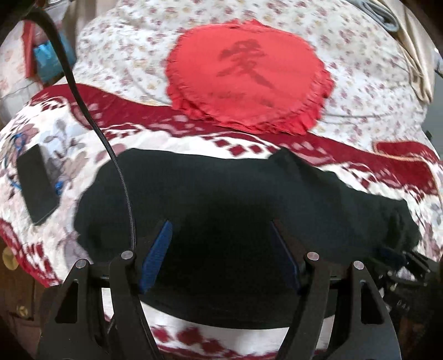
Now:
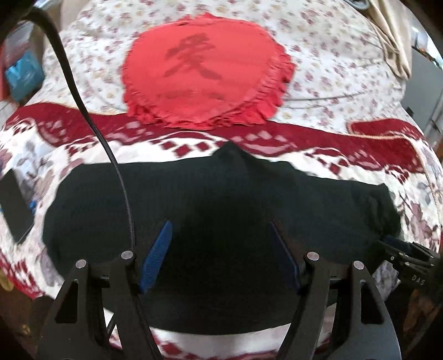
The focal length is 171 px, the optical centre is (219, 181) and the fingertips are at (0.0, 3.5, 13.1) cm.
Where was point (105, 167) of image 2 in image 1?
[161, 154]
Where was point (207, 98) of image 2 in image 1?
[257, 103]
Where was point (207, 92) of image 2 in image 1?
[258, 98]
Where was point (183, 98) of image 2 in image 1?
[235, 100]
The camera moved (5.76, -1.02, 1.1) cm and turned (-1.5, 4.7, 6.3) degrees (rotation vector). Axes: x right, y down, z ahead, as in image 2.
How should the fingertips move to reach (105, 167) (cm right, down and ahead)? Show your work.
Same point in image 1: (161, 154)
Lens distortion: too large to triangulate
Depth ≈ 18.3 cm
Right of the camera ≈ -14.6 cm
Down from the camera ≈ -1.8 cm
From the fingertips = (right, down, depth) - fingertips = (-14.6, -1.8, 18.3) - (0.0, 3.5, 13.1) = (-14.6, -5.3, 5.2) cm
If I closed now, would that point be between the fingertips? no
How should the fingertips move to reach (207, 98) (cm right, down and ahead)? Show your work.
Same point in image 1: (257, 103)
Lens distortion: too large to triangulate
Depth ≈ 30.2 cm
Right of the camera ≈ -2.4 cm
Down from the camera ≈ -16.1 cm
From the fingertips = (right, down, depth) - fingertips = (-2.4, -16.1, 30.2) - (0.0, 3.5, 13.1) = (-2.4, -19.6, 17.1) cm
If I closed now, would that point be between the fingertips? no
